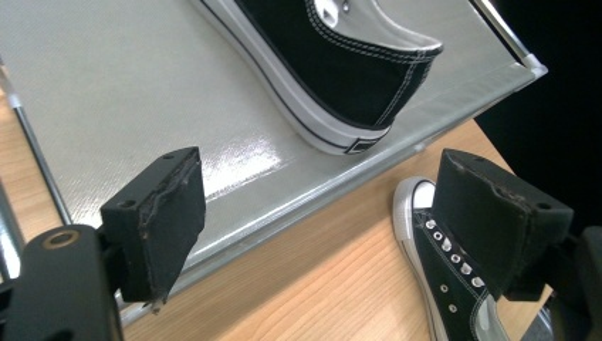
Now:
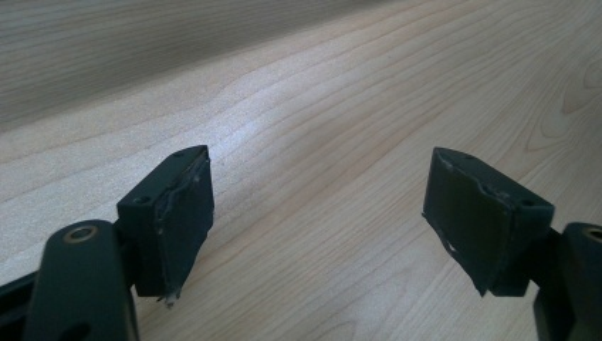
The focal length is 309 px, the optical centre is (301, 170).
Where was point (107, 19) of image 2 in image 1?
[208, 298]
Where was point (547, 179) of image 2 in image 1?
out of view
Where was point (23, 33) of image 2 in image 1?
[176, 315]
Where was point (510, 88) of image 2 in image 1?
[419, 289]
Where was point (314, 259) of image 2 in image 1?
out of view
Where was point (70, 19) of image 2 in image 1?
[193, 302]
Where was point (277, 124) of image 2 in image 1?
out of view
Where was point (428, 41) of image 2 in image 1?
[369, 267]
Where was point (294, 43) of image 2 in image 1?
[293, 289]
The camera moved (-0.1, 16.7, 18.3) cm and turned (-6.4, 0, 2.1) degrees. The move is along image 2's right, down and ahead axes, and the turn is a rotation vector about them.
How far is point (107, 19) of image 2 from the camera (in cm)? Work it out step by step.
In image 1: (208, 298)
Lens distortion: small
With the camera's turn undone = (208, 298) rotated by (6.4, 0, -2.1) degrees = (216, 262)
Parallax in y = 262 - 19 = 243 px
Pixels from centre = 262 - 170 = 92 px
Depth = (focal length × move down - pixels from centre × move ahead) / parallax = (309 × 16.7 - 92 × 18.3) / 243 = (5160.3 - 1683.6) / 243 = 3476.7 / 243 = 14.3 cm
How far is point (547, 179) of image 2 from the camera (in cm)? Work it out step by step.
In image 1: out of view, so can't triangulate
Depth by eye ≈ 21.7 cm
